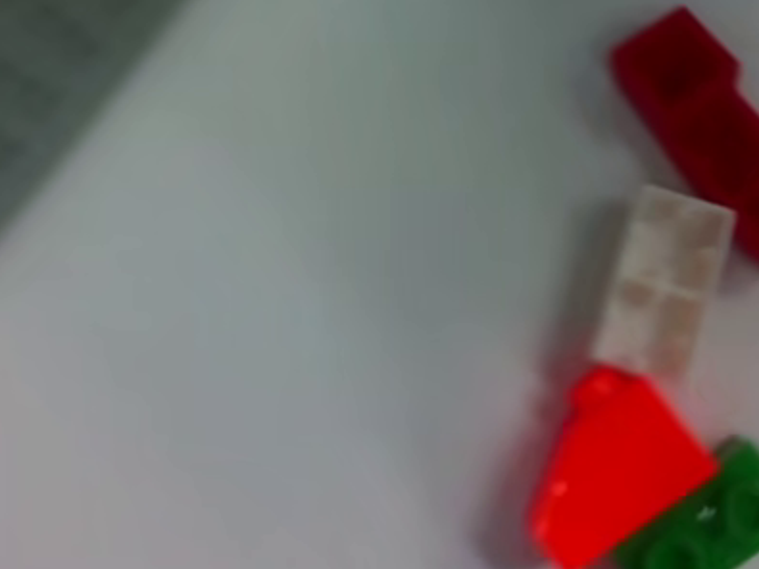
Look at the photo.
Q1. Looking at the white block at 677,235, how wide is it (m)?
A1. 0.016 m

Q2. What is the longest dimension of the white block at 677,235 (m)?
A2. 0.032 m

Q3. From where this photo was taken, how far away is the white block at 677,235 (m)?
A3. 0.204 m

